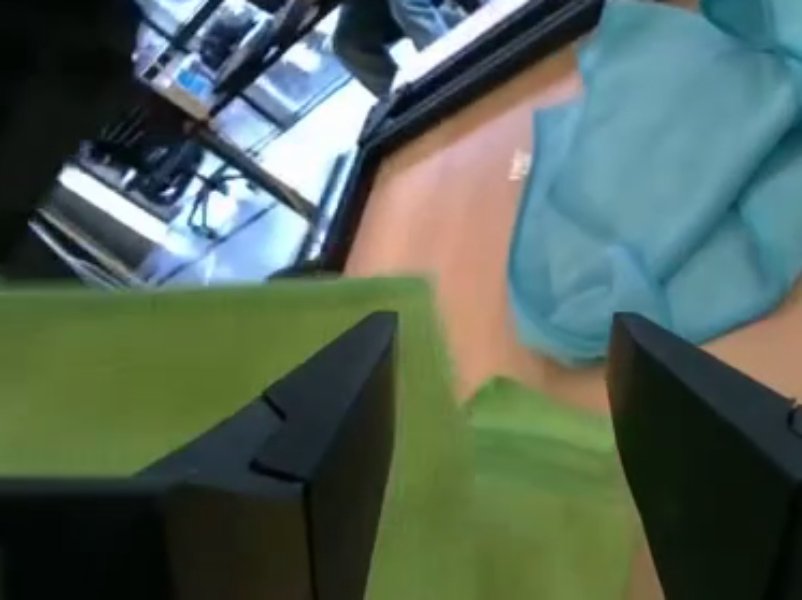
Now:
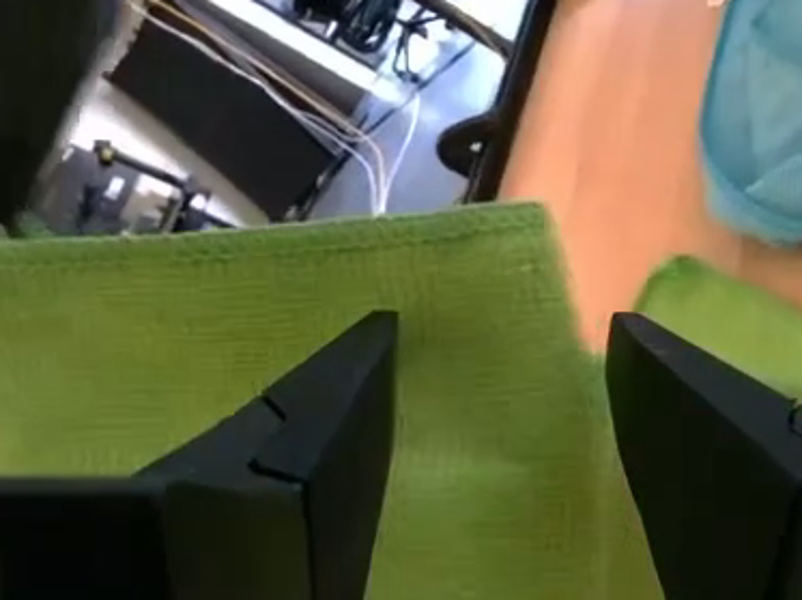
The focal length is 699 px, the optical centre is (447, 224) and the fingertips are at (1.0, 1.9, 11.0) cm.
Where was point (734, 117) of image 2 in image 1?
[535, 262]
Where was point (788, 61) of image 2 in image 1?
[573, 223]
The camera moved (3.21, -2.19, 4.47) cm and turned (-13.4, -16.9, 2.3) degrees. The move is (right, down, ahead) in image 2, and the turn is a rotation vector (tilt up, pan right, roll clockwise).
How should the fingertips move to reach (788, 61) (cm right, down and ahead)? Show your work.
Same point in image 1: (573, 223)
Lens distortion: small, but the shift is too small to rely on once the turn is undone
Depth ≈ 30.3 cm
Right of the camera = (x - centre x) * depth / focal length = (788 - 447) * 30.3 / 699 = 14.8 cm
Down from the camera = (y - centre y) * depth / focal length = (61 - 224) * 30.3 / 699 = -7.1 cm
Offset = (right, down, depth) - fingertips = (14.8, -7.1, 30.3) - (1.0, 1.9, 11.0) = (13.8, -9.0, 19.3) cm
Would the fingertips close on that exact spot? no
